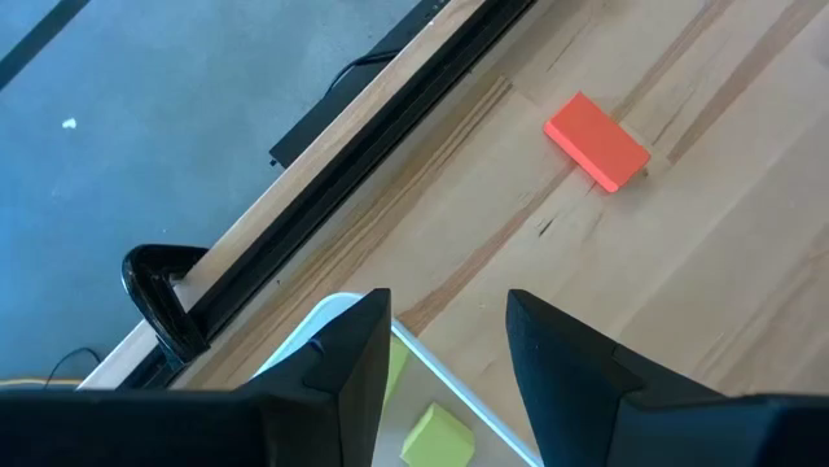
(1) Suppose you drive the end effector forward by 7.3 cm. Would you still come up short of the orange block? True or false?
Solution: true
(2) sideways move needed to align with the orange block?
Solution: 9.6 cm right
(3) Tell me whether the hand should shift up or down, as the wrist camera sees it, to point at the orange block.
Solution: up
